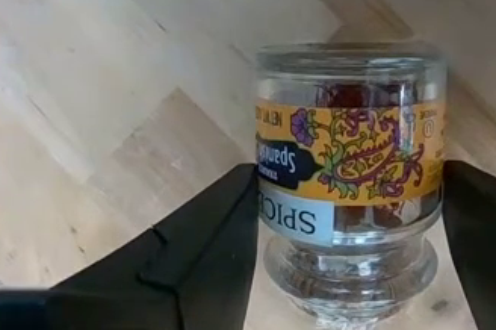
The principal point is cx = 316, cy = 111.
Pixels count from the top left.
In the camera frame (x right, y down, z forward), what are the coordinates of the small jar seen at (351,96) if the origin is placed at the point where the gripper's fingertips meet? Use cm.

(-0.4, -2.0, -2.1)

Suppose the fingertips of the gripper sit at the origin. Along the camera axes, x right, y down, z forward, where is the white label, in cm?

(-1.3, 0.3, -1.5)

